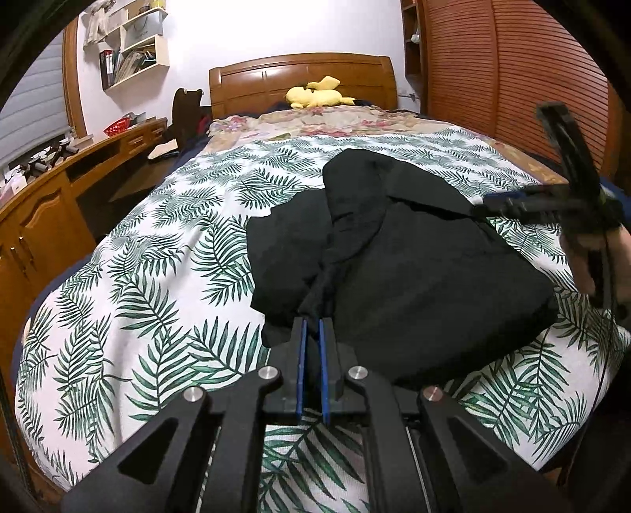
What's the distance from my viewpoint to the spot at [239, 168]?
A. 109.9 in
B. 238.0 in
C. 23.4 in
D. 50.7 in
C
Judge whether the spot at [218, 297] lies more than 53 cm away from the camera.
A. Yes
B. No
B
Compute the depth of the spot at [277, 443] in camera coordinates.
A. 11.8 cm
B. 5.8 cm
A
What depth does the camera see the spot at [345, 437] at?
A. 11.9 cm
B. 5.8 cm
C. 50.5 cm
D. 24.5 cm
A
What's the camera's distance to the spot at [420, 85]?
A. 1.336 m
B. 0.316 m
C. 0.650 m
A
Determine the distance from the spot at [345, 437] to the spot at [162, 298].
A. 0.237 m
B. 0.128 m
A
